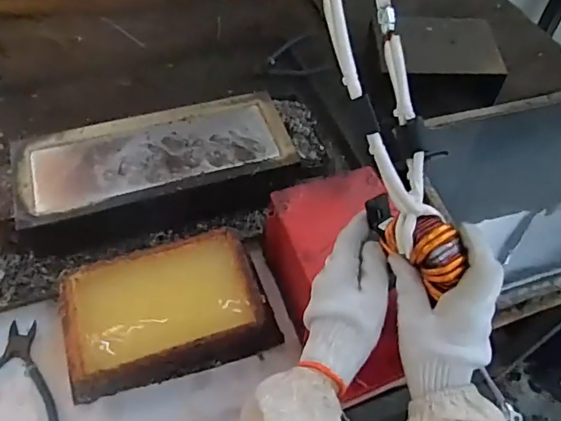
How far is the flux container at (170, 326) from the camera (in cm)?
59.0
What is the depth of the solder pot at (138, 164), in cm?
69.0
